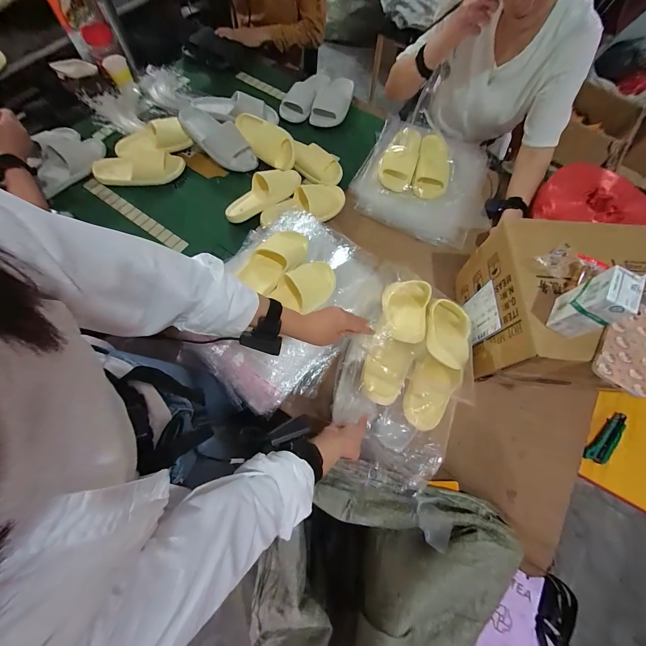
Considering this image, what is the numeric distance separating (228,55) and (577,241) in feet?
3.92

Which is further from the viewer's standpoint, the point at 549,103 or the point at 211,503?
the point at 549,103

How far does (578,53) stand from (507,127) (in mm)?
216

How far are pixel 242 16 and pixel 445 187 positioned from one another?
102.5 cm

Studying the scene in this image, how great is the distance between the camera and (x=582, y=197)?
0.74m

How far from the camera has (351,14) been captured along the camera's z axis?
1.73 metres

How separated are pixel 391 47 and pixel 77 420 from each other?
2088 mm

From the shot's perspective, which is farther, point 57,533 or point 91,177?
point 91,177

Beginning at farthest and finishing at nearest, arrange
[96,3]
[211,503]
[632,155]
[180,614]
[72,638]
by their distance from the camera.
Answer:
[632,155] → [96,3] → [211,503] → [180,614] → [72,638]

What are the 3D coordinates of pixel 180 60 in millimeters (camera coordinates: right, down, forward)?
(-495, -915, 1007)

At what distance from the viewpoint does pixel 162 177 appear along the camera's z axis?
826mm

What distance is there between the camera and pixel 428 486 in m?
0.58

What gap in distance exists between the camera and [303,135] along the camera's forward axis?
0.93 m

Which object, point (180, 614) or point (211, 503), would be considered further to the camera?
point (211, 503)

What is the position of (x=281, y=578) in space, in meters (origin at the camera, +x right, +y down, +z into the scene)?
(-0.076, 0.463, 0.523)

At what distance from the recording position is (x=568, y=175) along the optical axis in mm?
743

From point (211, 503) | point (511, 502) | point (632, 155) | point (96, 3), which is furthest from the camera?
point (632, 155)

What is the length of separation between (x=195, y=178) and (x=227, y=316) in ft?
2.18

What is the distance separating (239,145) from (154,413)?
78.9 cm

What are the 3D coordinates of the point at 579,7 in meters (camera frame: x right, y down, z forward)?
(0.571, -0.702, 0.642)

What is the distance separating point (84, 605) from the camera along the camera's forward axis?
0.548 feet

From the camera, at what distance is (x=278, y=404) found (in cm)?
62.6

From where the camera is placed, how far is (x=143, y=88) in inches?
36.44
